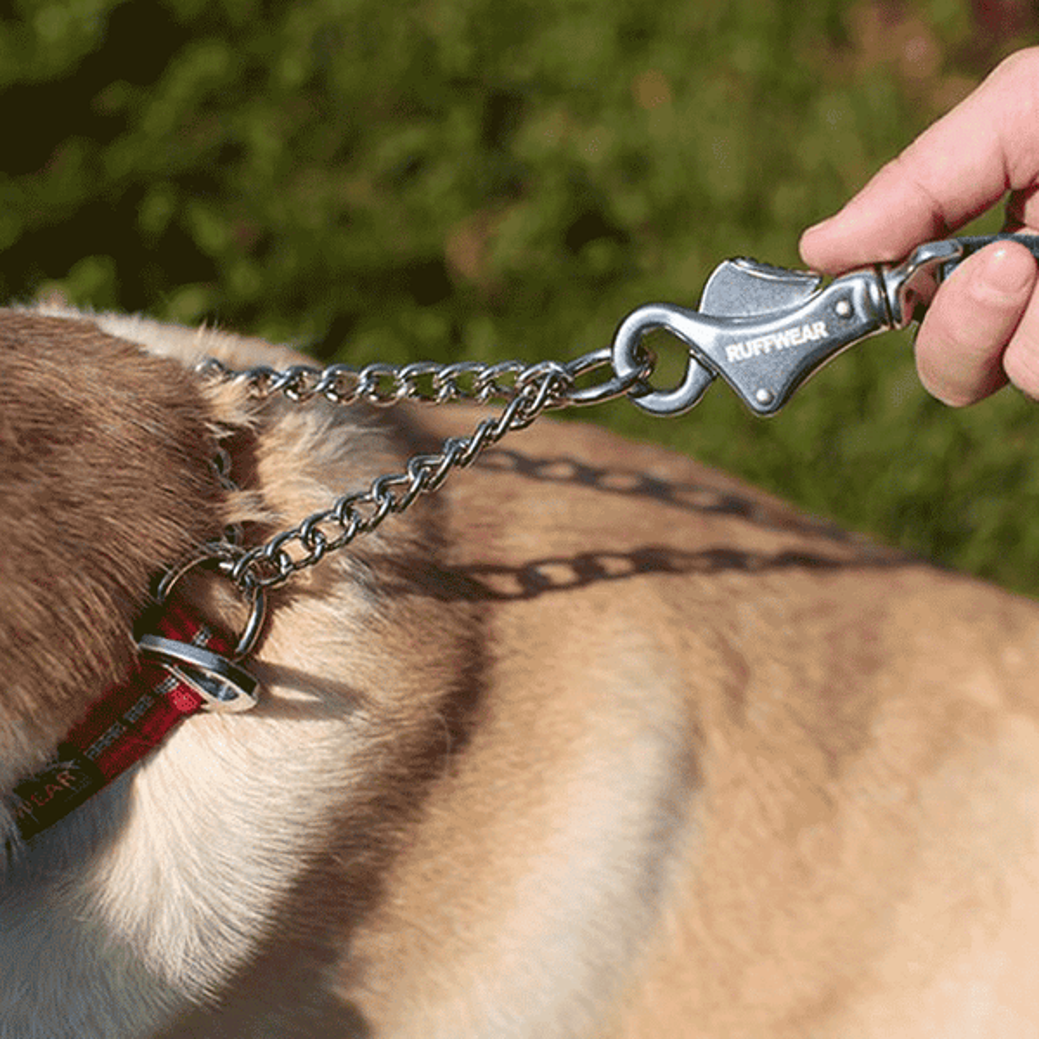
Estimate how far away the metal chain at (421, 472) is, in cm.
80.2
